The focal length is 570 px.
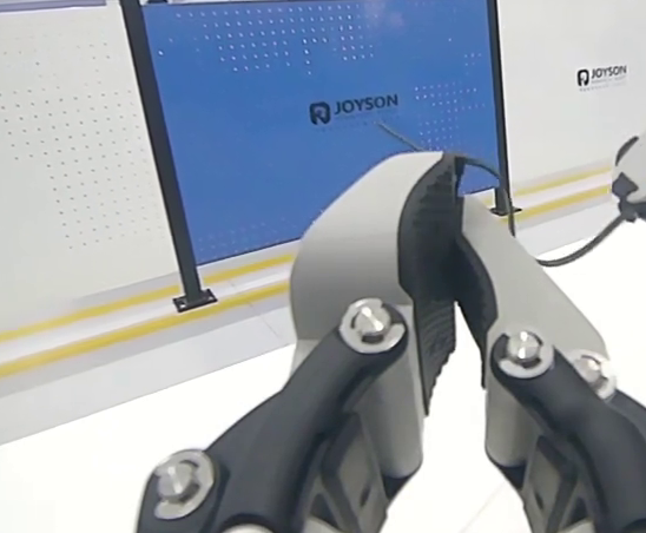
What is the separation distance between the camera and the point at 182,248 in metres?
2.223

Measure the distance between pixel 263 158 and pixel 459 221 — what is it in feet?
7.313

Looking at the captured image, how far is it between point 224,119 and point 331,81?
46.0 centimetres

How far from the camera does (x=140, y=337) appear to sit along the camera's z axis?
6.904 ft

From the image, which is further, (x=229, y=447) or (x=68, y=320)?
(x=68, y=320)

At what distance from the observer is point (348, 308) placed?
95 mm

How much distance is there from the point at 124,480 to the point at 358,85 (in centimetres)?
215.2

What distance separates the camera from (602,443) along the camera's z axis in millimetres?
72

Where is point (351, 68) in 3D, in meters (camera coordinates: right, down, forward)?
(0.113, -0.823, 2.308)

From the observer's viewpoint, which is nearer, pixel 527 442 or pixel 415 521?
pixel 527 442

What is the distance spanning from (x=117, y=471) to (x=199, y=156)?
190.2 centimetres

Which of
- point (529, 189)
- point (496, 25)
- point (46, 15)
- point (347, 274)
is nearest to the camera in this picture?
point (347, 274)

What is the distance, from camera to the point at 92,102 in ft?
6.572

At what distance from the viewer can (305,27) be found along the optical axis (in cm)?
221.4

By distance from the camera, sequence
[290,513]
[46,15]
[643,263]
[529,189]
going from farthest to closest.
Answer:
[529,189]
[46,15]
[643,263]
[290,513]

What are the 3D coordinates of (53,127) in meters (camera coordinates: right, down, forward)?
(-0.873, -0.457, 1.987)

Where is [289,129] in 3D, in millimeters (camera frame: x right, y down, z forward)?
(-134, -552, 2294)

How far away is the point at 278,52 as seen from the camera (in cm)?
220.2

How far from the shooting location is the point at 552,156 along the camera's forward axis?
9.262 feet

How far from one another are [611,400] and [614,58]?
3.282 m

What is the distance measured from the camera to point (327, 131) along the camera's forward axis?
2.350 metres

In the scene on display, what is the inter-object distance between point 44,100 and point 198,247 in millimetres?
715

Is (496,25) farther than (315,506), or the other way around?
(496,25)
